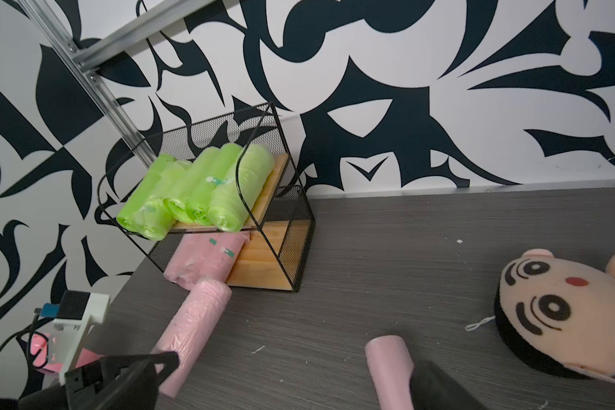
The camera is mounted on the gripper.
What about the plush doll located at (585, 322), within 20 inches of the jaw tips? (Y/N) Y
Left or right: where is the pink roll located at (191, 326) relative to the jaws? Left, as far as I can tell.
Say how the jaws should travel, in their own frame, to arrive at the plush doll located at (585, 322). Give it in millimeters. Measured from the fingertips in the gripper frame, the plush doll located at (585, 322) lies 256 millimeters right, 90 millimeters down and 112 millimeters forward.
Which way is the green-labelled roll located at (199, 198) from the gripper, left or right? Left.
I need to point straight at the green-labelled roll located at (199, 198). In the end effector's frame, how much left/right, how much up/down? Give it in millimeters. To line the gripper up with the green-labelled roll located at (199, 198) in its own frame, it should move 128 millimeters left and 57 millimeters down.
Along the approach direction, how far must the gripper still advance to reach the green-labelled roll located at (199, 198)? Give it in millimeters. About 290 millimeters, forward only.
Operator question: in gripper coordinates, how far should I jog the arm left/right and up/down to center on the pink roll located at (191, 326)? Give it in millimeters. The sideways and vertical offset from the gripper's axis to the pink roll located at (191, 326) is 129 millimeters left and 186 millimeters down.
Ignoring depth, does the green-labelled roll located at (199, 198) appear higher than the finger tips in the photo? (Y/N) Y.
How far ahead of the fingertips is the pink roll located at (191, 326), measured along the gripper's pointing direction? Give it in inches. The pink roll located at (191, 326) is 7.7 inches ahead.
